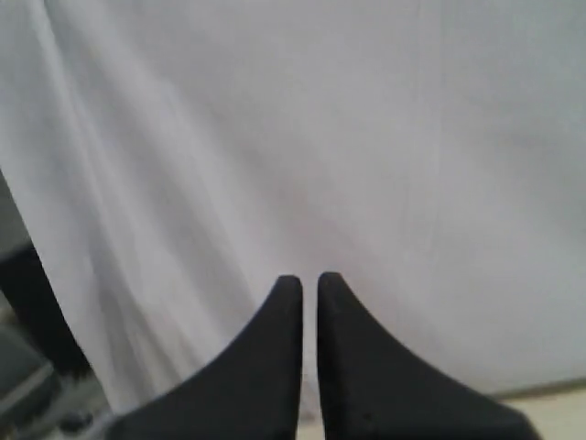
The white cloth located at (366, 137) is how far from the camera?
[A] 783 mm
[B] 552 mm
B
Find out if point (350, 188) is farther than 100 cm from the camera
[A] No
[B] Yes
A
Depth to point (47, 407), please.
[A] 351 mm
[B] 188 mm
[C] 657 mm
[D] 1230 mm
D
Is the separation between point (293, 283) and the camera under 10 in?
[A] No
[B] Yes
B
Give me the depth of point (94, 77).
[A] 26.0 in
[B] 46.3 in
A
